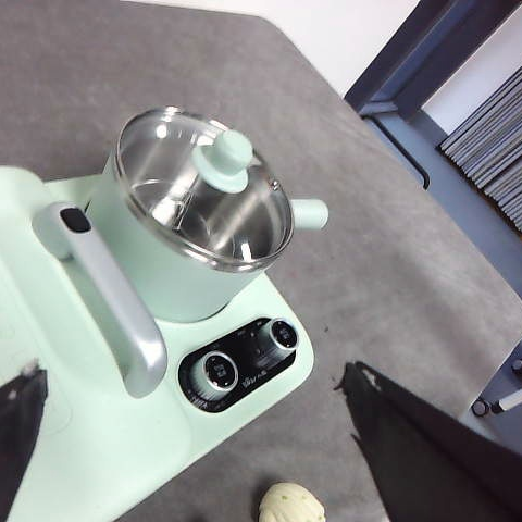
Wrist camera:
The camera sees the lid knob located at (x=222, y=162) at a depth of 35.8 cm.
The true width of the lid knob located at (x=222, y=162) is 4.2 cm.
